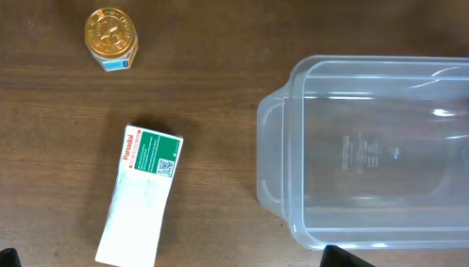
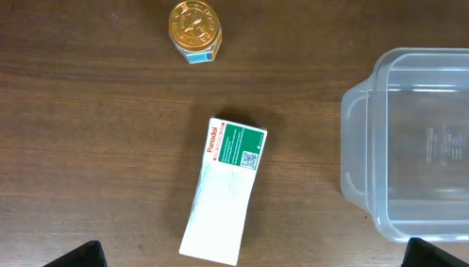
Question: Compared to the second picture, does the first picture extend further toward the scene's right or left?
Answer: right

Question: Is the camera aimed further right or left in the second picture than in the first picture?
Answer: left

